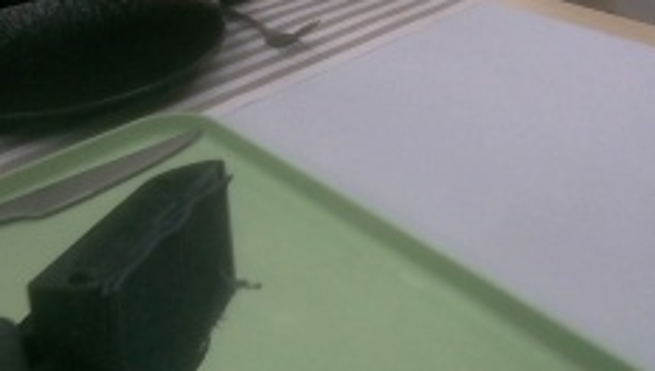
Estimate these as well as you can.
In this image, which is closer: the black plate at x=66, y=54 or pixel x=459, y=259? pixel x=459, y=259
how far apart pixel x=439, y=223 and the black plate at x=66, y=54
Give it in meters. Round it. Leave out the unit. 0.32
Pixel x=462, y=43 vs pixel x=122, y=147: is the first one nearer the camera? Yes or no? No.
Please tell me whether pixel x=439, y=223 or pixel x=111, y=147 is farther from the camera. pixel x=111, y=147
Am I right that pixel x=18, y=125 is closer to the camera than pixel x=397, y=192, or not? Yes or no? No.
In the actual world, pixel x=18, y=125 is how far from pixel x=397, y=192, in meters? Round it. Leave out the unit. 0.24
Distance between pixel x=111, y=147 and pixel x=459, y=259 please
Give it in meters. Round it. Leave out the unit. 0.21
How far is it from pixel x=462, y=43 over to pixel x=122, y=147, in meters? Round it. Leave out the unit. 0.26
